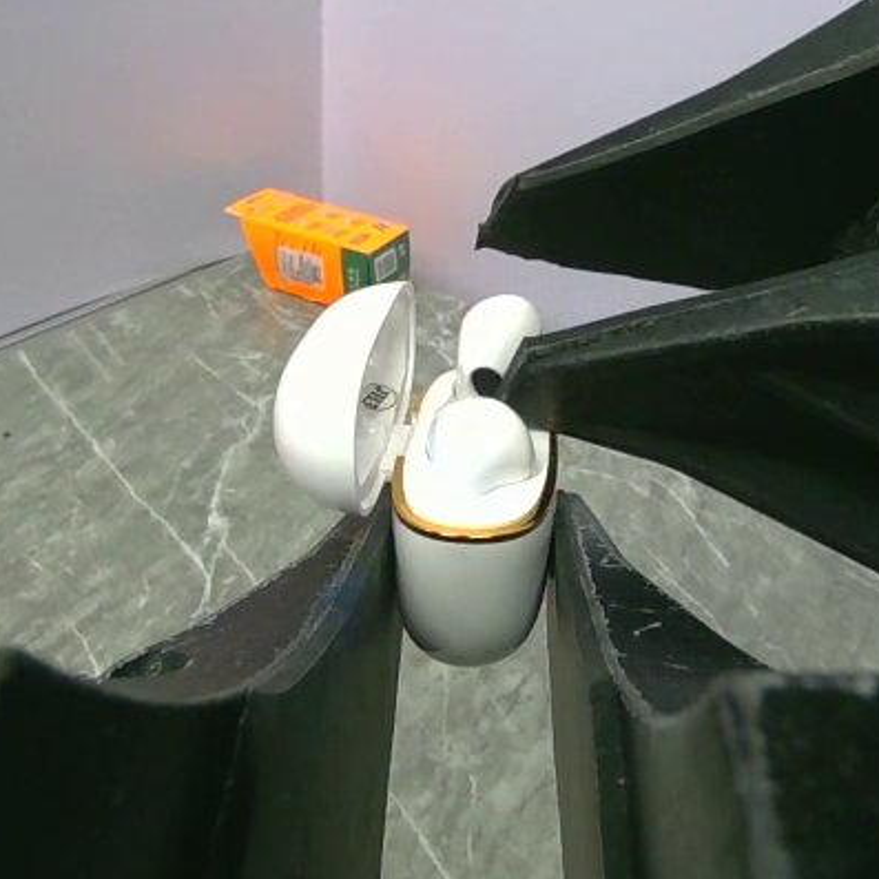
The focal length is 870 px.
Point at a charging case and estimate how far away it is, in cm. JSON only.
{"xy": [468, 472], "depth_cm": 11.6}
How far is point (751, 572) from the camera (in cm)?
58.7
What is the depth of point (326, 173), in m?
0.95
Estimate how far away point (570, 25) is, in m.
0.73
